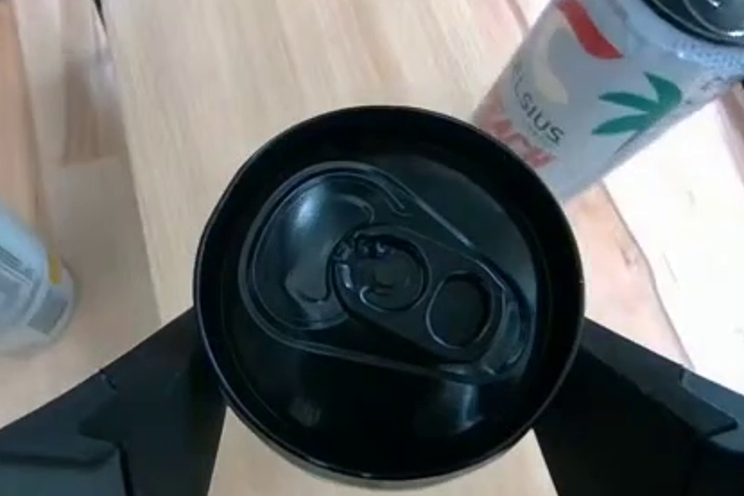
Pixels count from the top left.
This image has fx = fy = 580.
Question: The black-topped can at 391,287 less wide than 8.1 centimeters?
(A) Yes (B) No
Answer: A

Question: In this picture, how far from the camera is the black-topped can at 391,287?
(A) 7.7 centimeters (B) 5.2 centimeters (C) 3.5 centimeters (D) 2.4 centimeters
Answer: A

